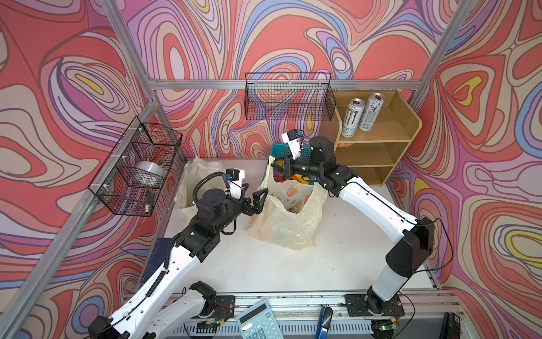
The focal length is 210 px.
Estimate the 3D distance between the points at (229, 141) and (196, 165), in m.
0.338
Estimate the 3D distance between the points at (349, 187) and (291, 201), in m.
0.413
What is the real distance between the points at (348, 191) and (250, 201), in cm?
27.1
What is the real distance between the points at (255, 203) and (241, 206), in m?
0.044
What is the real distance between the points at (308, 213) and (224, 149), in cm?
67.2
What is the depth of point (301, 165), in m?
0.648
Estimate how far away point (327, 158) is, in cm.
58.0
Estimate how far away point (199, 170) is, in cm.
94.5
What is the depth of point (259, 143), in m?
1.207
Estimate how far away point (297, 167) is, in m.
0.656
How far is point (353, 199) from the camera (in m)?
0.544
